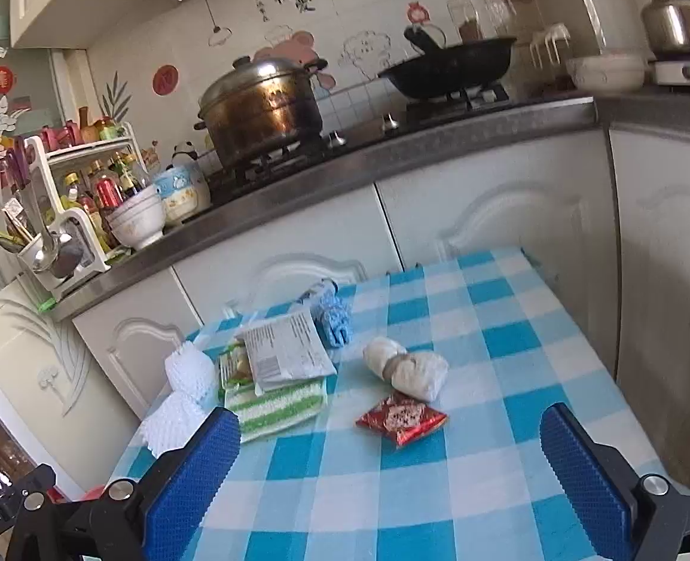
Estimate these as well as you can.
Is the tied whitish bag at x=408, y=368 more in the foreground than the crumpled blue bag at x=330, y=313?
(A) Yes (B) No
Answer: (A)
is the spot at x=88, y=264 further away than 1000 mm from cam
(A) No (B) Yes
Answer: (A)
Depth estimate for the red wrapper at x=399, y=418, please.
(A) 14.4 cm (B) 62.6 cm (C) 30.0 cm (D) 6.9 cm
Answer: (C)
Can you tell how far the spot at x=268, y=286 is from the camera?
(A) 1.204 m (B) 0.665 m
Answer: (B)
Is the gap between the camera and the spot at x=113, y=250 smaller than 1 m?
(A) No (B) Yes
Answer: (B)
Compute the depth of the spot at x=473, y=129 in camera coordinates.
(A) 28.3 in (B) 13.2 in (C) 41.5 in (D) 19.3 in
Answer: (D)
